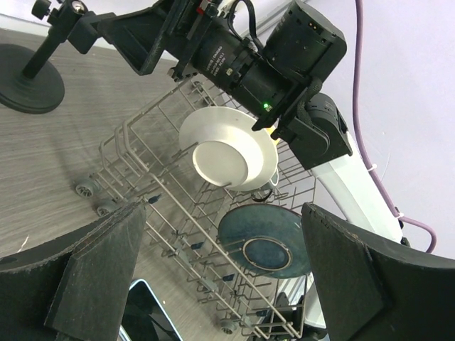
### I need to line up with the phone. How far sideways? A rough figure will do.
Should be 13 centimeters to the left.

### Forward gap along the gripper's axis between gripper tips and the white plate at (223, 124)? A rough figure will do.
The white plate at (223, 124) is 30 centimeters ahead.

